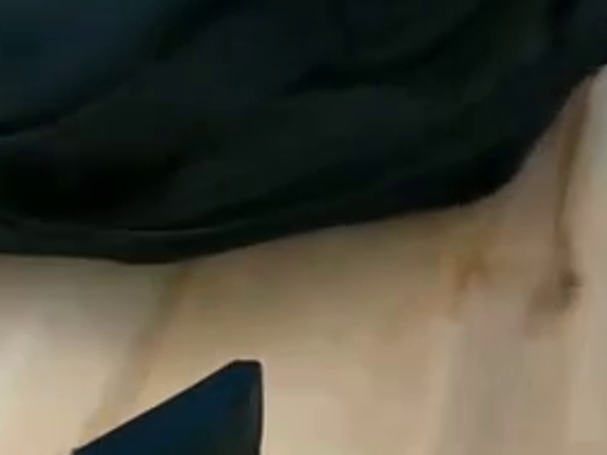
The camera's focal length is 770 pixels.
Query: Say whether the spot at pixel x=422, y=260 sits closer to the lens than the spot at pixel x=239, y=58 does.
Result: No
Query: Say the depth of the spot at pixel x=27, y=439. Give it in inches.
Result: It's roughly 10.4 in from the lens.
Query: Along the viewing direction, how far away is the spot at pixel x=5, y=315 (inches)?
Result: The depth is 11.6 in.
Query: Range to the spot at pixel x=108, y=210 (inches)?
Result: It's roughly 10.4 in from the lens.
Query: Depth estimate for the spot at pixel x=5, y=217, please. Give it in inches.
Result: The camera is 10.6 in from the spot at pixel x=5, y=217.
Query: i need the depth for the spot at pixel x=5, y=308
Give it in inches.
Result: It's 11.6 in away.
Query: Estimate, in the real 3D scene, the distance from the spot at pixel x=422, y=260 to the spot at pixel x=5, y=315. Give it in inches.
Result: Around 6.1 in, point to point.
